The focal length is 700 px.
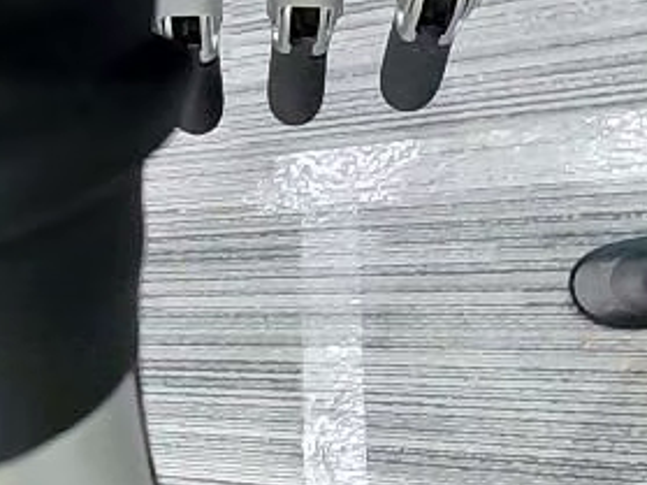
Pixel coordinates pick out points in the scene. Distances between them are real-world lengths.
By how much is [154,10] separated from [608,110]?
55.4 centimetres

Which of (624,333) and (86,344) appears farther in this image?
(624,333)

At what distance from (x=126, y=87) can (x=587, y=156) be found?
21.70 inches

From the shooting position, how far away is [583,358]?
560mm

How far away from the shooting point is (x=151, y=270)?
65.4cm

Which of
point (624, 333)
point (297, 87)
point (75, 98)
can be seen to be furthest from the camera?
point (624, 333)

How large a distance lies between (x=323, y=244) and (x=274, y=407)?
145 millimetres

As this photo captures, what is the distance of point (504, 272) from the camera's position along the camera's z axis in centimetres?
57.5

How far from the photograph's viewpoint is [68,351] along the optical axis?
65 mm

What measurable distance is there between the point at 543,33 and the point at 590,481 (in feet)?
1.126

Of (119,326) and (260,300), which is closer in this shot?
(119,326)

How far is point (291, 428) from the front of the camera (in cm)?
61.3

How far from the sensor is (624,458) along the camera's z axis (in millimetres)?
552

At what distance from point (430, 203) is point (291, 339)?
166 millimetres

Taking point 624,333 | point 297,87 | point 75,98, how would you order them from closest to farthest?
point 75,98, point 297,87, point 624,333

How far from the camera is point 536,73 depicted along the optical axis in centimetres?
57.6

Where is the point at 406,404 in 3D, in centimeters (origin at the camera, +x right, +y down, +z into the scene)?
(6.5, 12.9, 59.1)

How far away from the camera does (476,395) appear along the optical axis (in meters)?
0.578

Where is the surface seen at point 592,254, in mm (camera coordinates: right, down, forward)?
(200, 7, 557)

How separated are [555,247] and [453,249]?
0.247 feet

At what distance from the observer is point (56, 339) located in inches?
2.50

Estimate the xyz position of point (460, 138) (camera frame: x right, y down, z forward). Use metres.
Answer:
(0.111, -0.087, 0.586)

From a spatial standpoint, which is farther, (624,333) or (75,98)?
(624,333)
